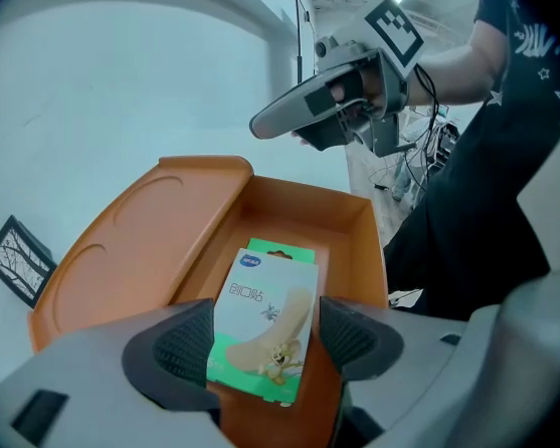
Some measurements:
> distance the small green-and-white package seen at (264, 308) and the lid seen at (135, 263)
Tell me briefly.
Somewhere around 4.1 in.
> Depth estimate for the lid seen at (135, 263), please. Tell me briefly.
3.2 in.
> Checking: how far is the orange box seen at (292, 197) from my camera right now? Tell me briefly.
It's 6.9 in away.
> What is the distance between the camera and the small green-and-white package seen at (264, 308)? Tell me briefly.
The small green-and-white package seen at (264, 308) sits about 4.1 in away.
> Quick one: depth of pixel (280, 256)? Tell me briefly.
Looks like 5.8 in.
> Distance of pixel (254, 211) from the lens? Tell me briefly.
7.6 in or so.
